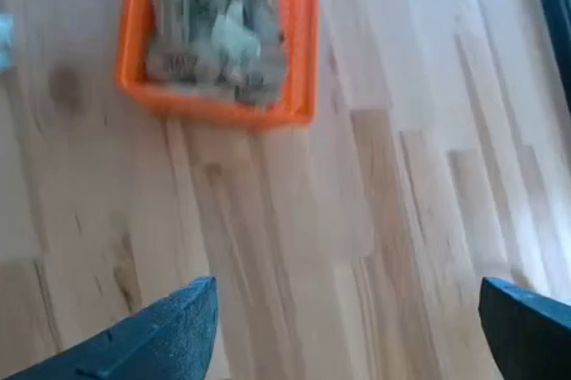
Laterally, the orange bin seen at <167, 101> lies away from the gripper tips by 96 millimeters to the left.
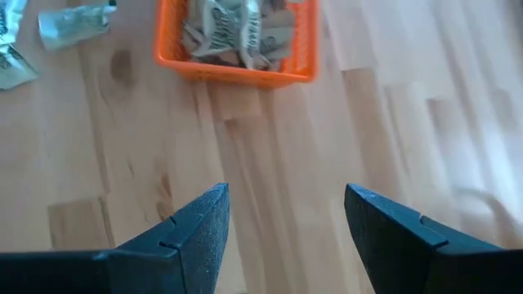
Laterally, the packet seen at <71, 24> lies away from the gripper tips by 167 millimeters to the left.
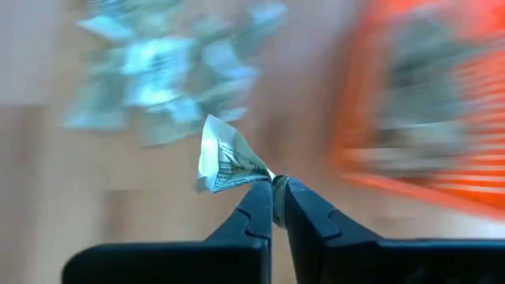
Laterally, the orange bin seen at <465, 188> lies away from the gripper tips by 134 millimeters to the right.
